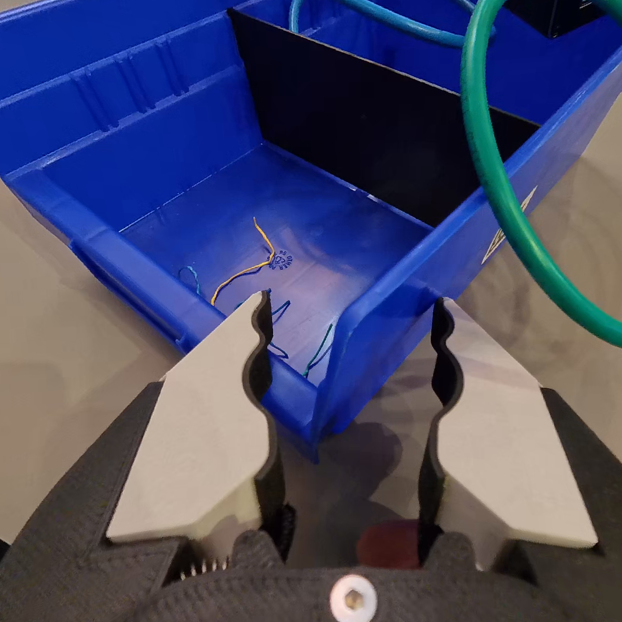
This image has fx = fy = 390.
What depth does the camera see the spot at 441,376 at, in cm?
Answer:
10.1 centimeters
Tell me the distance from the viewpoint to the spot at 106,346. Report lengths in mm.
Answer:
207 millimeters
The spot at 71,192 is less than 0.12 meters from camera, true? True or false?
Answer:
false
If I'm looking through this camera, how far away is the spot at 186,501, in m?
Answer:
0.066 meters
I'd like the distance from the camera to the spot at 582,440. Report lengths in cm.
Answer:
7.0 centimeters
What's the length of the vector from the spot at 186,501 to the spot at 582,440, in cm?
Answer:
7.6 centimeters
